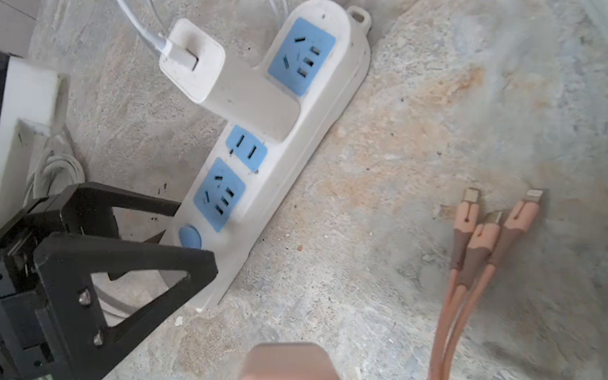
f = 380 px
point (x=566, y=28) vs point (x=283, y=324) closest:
point (x=566, y=28)
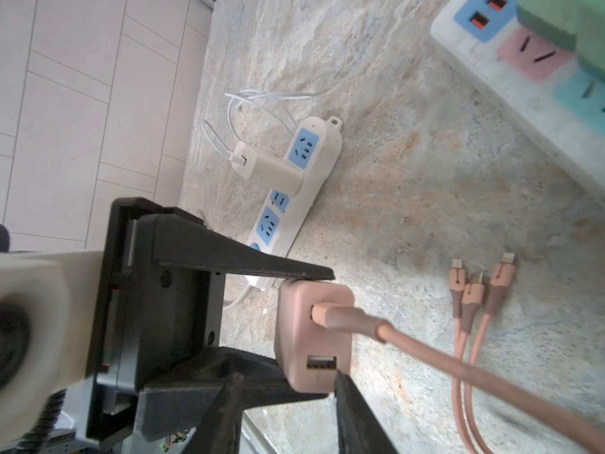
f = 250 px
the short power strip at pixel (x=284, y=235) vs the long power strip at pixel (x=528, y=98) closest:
the long power strip
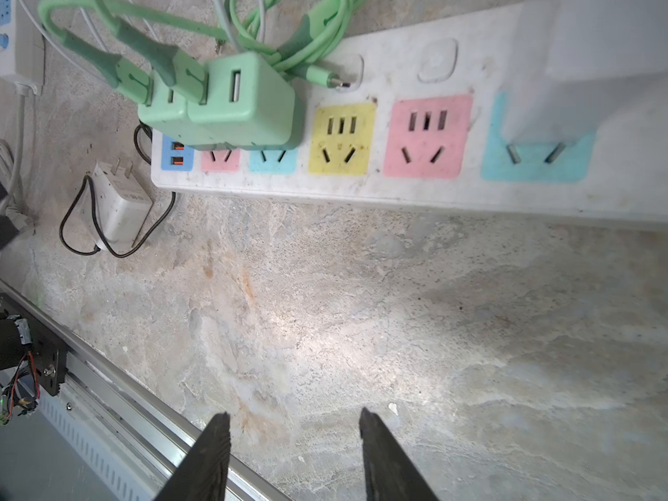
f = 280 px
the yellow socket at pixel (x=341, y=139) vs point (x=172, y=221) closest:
the yellow socket at pixel (x=341, y=139)
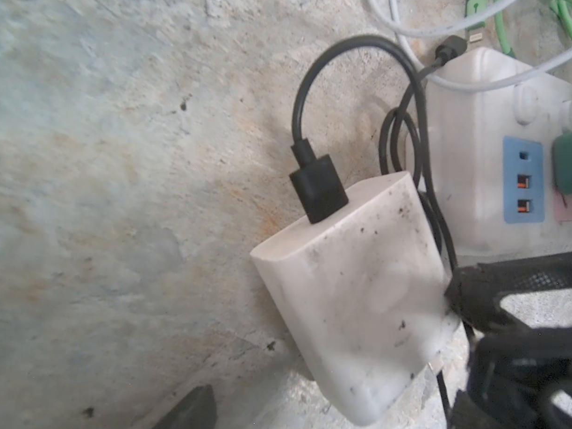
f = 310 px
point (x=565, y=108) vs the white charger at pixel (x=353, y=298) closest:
the white charger at pixel (x=353, y=298)
